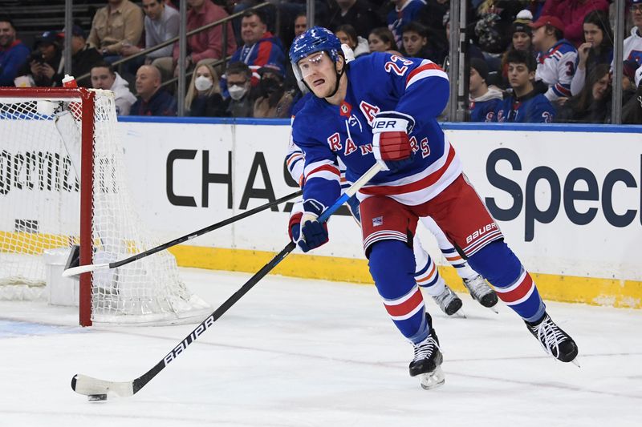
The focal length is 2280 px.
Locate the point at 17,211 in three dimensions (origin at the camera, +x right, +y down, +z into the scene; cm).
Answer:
(-171, -1, 1284)

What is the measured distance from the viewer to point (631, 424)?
20.0 feet

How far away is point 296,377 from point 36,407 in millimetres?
1194

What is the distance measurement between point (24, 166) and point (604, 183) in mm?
3468

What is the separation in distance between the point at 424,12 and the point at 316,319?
8.22ft

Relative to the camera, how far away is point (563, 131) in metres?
10.7

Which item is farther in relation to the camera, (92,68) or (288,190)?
(92,68)

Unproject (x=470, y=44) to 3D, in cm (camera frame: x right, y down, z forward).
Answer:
(76, -85, 1152)

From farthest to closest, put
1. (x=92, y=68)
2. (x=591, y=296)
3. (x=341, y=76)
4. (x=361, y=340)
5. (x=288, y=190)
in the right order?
(x=92, y=68), (x=288, y=190), (x=591, y=296), (x=361, y=340), (x=341, y=76)

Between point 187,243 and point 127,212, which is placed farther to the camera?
point 187,243

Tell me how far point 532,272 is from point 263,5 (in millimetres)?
3072

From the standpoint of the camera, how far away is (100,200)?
9727mm

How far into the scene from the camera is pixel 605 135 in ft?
34.3

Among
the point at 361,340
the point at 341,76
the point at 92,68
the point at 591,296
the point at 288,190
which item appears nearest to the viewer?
the point at 341,76

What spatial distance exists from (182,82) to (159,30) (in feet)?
1.99

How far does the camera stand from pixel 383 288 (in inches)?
268

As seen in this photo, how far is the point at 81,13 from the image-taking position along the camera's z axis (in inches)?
598

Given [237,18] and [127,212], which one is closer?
[127,212]

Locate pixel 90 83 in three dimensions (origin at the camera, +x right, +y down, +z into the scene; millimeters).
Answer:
(-1531, -862, 15141)

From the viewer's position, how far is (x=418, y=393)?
271 inches

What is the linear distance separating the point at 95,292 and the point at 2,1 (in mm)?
7475

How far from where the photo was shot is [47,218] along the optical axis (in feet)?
41.9

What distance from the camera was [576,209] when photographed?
10.6m
